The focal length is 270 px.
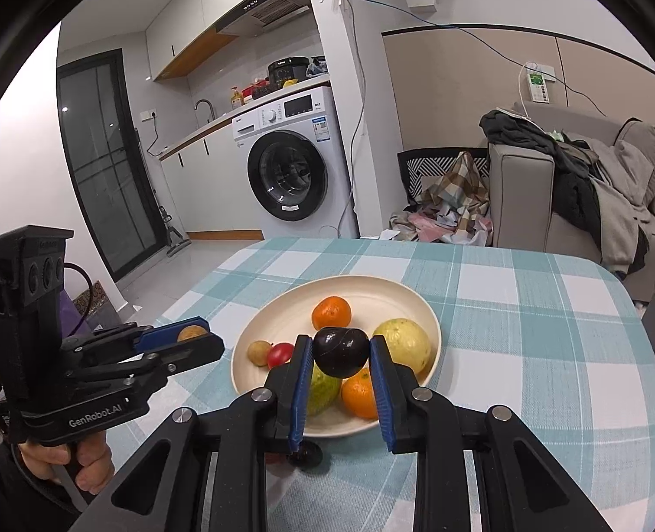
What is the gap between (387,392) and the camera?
0.08 m

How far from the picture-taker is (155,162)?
1876mm

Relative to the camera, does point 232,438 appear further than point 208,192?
No

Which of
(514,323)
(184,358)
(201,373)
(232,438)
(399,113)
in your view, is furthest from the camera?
(399,113)

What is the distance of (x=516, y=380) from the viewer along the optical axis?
16.7cm

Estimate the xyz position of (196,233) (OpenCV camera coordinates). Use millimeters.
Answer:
(-1188, -304, 2199)

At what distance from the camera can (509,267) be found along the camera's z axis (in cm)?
29.5

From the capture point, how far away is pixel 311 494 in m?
0.13

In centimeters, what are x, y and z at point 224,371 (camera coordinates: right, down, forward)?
(-11.3, 11.3, 25.8)

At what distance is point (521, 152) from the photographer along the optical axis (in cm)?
59.4

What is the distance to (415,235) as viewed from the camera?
3.964 feet

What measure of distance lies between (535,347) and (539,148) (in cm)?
75.1

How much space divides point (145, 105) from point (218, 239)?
1487mm

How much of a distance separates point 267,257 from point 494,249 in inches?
15.08

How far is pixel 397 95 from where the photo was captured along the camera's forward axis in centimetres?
129.1

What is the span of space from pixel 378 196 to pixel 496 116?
63.9 centimetres

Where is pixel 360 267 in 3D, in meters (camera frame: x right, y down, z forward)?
(0.048, 0.001, 0.379)

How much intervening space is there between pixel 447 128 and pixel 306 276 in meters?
1.38

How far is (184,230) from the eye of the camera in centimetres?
226.5

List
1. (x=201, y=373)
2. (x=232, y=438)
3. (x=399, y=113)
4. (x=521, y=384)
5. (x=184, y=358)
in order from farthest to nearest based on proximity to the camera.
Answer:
1. (x=399, y=113)
2. (x=201, y=373)
3. (x=521, y=384)
4. (x=184, y=358)
5. (x=232, y=438)

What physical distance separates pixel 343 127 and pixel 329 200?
357 millimetres

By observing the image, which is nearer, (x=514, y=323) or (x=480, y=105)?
(x=514, y=323)

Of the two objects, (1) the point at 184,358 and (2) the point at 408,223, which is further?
(2) the point at 408,223
